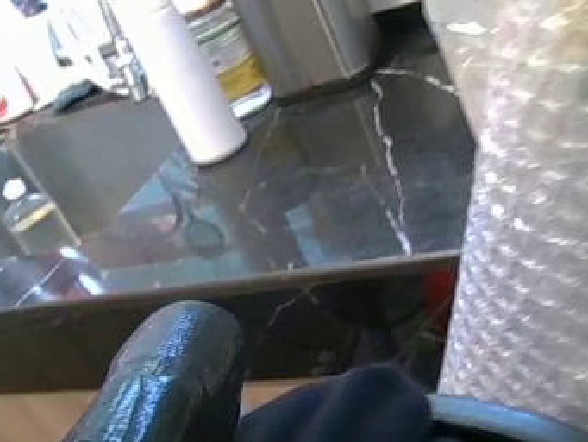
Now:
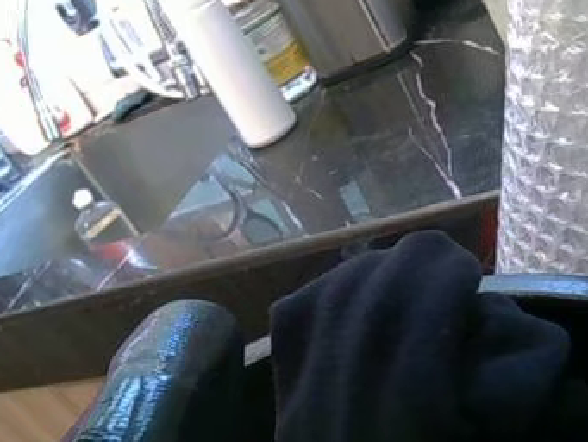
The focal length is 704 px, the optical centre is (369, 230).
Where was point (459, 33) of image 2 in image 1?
[422, 67]
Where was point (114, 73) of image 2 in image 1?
[59, 61]
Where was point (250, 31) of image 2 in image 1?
[206, 42]
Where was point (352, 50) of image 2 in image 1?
[311, 73]
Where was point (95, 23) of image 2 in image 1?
[43, 6]
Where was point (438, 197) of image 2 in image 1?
[387, 250]
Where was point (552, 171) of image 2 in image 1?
[515, 289]
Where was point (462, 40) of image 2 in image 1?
[425, 75]
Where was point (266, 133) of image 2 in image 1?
[213, 151]
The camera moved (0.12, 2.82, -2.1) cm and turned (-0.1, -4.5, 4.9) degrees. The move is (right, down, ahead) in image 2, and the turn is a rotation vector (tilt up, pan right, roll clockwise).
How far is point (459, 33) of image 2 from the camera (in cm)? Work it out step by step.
Match in image 1: (422, 67)
Lens distortion: small
With the camera's turn undone = (422, 67) rotated by (0.1, 4.5, -4.9) degrees = (464, 58)
Shift in y = 58 - 33 = 25 px
Pixels from centre = 58 - 230 = -172 px
Depth = (focal length * move down - pixels from centre * move ahead) / shift = (704 * 2.82 - (-172) * (-2.1)) / 25 = (1985.28 - 361.2) / 25 = 1624.08 / 25 = 65.0 cm
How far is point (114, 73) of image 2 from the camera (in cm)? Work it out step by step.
Match in image 1: (59, 61)
Lens distortion: small
With the camera's turn undone = (59, 61) rotated by (0.1, 4.5, -4.9) degrees = (110, 89)
Shift in y = 89 - 73 = 16 px
Pixels from centre = 89 - 230 = -141 px
Depth = (focal length * move down - pixels from centre * move ahead) / shift = (704 * 2.82 - (-141) * (-2.1)) / 16 = (1985.28 - 296.1) / 16 = 1689.18 / 16 = 105.6 cm
